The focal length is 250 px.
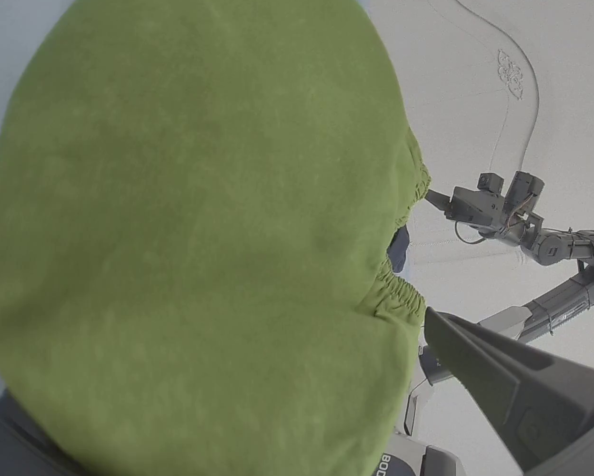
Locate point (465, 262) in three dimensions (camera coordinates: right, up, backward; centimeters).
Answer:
(62.4, -11.0, -81.6)

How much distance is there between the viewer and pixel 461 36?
2.256 ft

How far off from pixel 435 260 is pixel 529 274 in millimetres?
375

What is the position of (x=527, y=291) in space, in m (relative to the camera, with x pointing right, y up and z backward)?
(0.853, -0.240, -0.711)

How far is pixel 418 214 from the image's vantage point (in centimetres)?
88.2

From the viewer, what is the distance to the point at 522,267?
713mm

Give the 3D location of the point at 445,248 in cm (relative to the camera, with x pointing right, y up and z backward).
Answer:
(55.5, -5.6, -84.7)

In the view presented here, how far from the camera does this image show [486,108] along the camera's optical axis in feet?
2.310

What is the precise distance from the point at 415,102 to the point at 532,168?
1.746ft

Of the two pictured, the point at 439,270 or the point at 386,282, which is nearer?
the point at 386,282

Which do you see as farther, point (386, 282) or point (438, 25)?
point (438, 25)

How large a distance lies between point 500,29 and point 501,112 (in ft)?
1.334

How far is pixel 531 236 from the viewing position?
12.56 inches

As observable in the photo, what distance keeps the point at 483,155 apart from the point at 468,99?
0.758 ft

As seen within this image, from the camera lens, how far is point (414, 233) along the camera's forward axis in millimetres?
896

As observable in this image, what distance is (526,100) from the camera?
0.617m

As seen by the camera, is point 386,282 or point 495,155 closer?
point 386,282

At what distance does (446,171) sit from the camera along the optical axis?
2.677 feet

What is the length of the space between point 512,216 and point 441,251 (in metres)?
0.577

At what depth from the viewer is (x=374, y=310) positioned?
0.582ft

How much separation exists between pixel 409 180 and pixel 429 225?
811 millimetres
